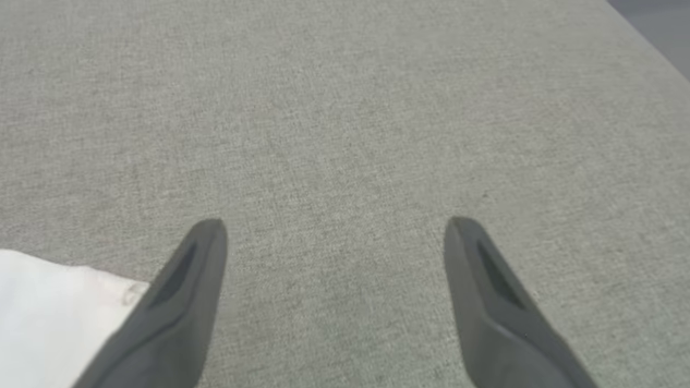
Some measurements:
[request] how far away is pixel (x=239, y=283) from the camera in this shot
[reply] About 19.3cm
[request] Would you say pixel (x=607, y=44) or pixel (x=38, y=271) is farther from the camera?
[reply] Pixel (x=607, y=44)
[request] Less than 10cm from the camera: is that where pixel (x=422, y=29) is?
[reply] No
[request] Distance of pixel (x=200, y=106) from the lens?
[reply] About 24.2cm
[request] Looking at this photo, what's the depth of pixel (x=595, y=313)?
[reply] About 19.5cm
